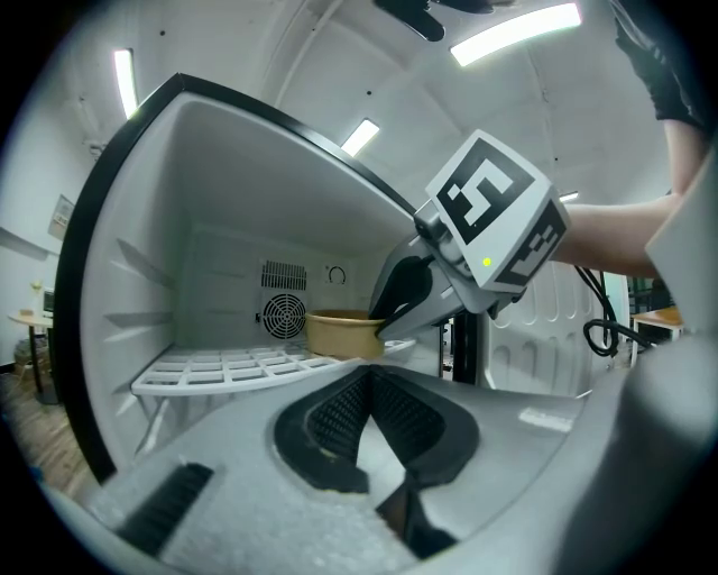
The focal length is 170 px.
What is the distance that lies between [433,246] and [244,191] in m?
0.205

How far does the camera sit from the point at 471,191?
81 millimetres

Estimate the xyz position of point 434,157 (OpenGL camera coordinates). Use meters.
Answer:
(1.290, 2.280, -2.464)

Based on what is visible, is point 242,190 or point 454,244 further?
point 242,190

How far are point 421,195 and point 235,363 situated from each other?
4.303 m

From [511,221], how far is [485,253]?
0.79 inches

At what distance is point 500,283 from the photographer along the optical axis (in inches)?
3.01

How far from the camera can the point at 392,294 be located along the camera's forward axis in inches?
7.34

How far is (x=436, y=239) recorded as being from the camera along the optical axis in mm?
122

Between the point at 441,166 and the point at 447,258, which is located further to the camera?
the point at 441,166

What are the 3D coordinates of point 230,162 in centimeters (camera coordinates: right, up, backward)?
(-11.9, 11.2, -10.9)

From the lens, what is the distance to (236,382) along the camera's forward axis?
0.099m

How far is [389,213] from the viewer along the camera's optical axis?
227mm

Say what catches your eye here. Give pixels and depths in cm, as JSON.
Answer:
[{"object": "container", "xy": [342, 334], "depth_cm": 17.9}]

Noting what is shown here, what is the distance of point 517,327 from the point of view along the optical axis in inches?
8.98

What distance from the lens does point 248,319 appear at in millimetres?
240

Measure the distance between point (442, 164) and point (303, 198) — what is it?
3602mm

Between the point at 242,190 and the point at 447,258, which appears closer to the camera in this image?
the point at 447,258
